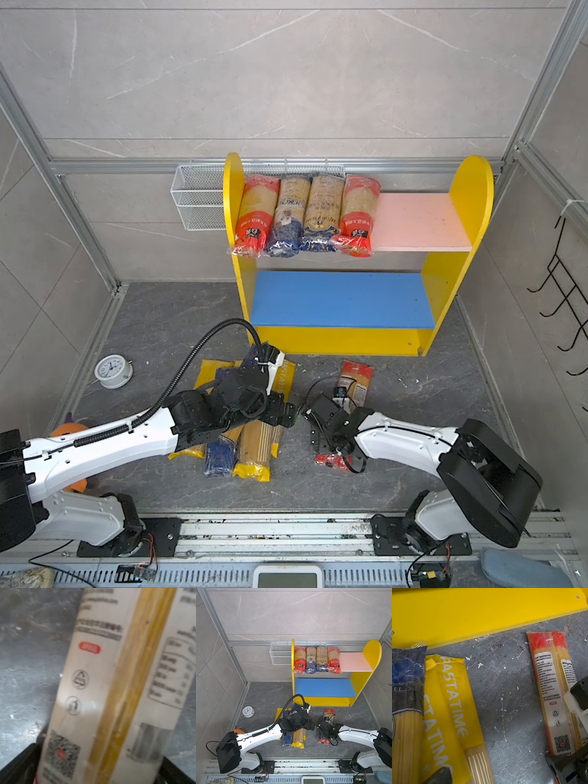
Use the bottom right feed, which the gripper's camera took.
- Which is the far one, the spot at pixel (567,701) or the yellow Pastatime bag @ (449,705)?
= yellow Pastatime bag @ (449,705)
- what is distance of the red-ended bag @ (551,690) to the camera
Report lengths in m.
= 0.266
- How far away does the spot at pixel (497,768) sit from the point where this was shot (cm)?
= 24.5
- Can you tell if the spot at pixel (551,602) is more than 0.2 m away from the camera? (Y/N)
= Y.
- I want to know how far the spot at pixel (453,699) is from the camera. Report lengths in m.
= 0.249
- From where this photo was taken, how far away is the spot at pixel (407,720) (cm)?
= 19.2
